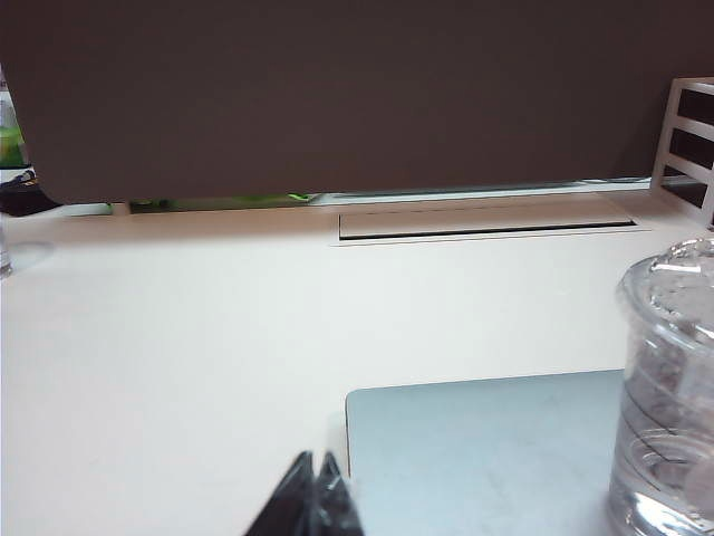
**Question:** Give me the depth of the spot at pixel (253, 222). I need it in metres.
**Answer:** approx. 0.684 m

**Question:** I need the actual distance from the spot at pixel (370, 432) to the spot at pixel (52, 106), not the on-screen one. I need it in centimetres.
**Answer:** approx. 61.9 cm

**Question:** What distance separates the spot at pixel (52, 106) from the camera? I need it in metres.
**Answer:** approx. 0.654 m

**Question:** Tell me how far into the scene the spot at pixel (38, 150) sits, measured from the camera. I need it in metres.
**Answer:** approx. 0.682 m

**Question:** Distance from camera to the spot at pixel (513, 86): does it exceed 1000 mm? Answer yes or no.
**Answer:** no

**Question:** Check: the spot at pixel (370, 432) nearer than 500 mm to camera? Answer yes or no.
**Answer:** yes

